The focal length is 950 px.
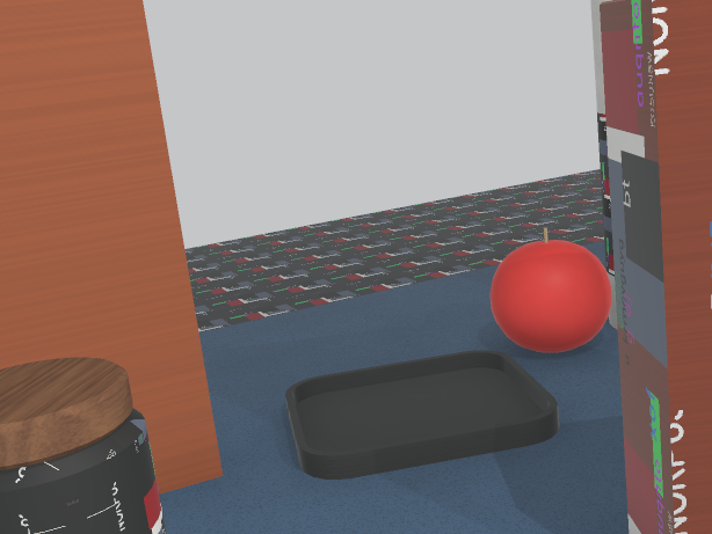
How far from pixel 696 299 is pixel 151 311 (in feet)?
0.919

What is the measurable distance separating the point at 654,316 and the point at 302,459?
0.241m

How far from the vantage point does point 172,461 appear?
509 millimetres

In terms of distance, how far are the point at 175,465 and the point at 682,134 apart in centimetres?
32.3

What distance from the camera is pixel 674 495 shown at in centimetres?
33.5

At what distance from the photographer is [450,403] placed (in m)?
0.577

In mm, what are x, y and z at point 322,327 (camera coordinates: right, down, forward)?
(-27, 50, 782)

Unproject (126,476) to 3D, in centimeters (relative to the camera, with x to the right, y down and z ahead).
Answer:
(-7.6, 7.0, 31.6)

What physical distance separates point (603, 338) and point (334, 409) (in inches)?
8.15

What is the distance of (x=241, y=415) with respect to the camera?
609mm

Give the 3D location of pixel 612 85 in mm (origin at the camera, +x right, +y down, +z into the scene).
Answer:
(94, -67, 349)

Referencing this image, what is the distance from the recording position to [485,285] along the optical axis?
849 millimetres

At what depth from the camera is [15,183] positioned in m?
0.456

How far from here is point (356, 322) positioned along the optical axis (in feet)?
2.571

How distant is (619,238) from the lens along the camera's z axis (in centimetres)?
36.4

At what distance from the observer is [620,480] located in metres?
0.460
